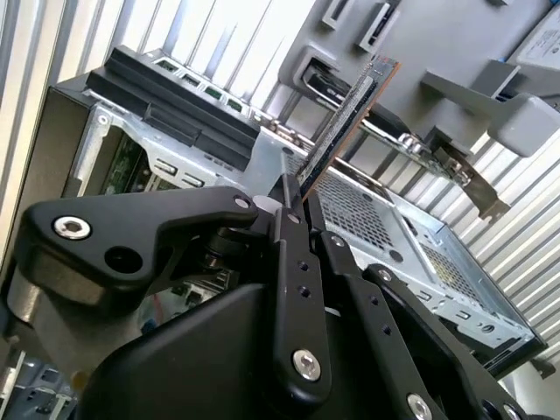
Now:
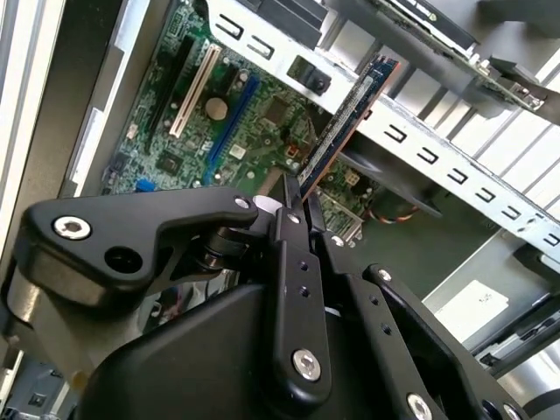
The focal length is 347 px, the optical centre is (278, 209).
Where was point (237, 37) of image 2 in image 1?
[173, 174]
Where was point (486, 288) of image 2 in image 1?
hidden
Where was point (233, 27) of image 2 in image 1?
[169, 167]
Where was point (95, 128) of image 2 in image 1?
hidden
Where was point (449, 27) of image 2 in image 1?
[381, 121]
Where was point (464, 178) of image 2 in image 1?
hidden
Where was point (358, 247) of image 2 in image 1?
hidden
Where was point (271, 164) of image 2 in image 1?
hidden
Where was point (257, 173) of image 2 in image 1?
hidden
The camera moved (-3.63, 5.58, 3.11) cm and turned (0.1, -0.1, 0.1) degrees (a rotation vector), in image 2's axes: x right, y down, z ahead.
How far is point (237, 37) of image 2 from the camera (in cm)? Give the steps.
Same point in image 1: (173, 174)
Lens distortion: small
Corrected for the turn = (173, 174) rotated by (-0.1, 0.1, -0.1) degrees = (174, 175)
Shift in y = 175 − 37 = 138 px
Pixels from centre = 175 − 209 = -34 px
Depth = (focal length × move down − pixels from centre × move ahead) / shift = (347 × 5.58 − (-34) × 3.11) / 138 = (1936.26 − (-105.74)) / 138 = 2042 / 138 = 14.8 cm
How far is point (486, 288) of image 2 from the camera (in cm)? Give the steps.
Same point in image 1: hidden, so can't triangulate
Depth by eye ≈ 24.5 cm
